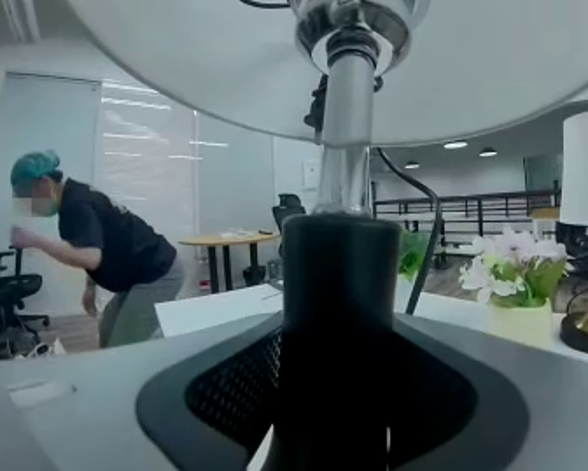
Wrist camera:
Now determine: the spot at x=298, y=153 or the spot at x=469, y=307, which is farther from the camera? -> The spot at x=298, y=153, it's more distant.
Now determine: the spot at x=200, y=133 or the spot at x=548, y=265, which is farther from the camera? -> The spot at x=200, y=133, it's more distant.
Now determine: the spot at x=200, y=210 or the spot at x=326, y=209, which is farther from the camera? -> The spot at x=200, y=210, it's more distant.
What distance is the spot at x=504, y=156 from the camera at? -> 342 cm from the camera.
